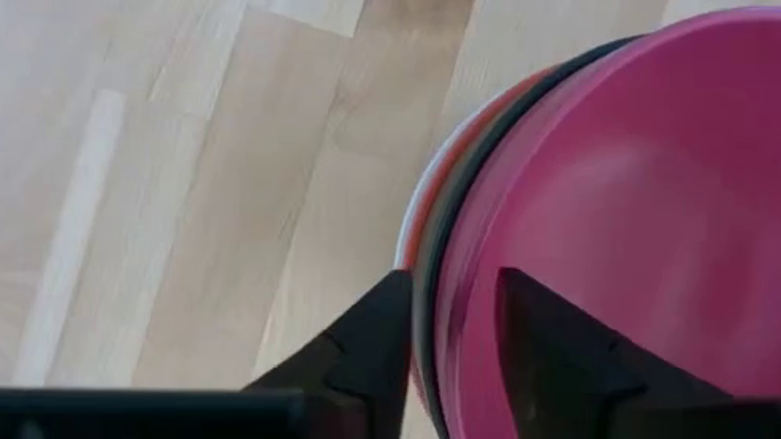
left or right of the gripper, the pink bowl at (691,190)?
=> Right, that's it.
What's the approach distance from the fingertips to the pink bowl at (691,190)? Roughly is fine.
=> About 6 cm, forward only.
